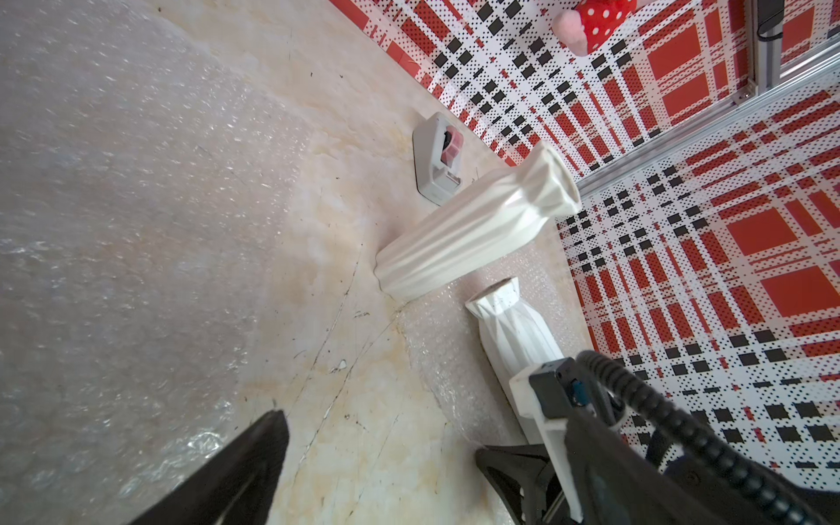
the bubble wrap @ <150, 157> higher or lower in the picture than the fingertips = higher
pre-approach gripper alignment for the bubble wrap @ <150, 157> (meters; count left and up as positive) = 0.180, 0.056
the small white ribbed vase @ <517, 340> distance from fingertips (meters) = 0.259
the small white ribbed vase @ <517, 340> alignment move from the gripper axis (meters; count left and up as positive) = -0.104, -0.136
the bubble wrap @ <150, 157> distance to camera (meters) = 0.194
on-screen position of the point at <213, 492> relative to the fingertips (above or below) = below
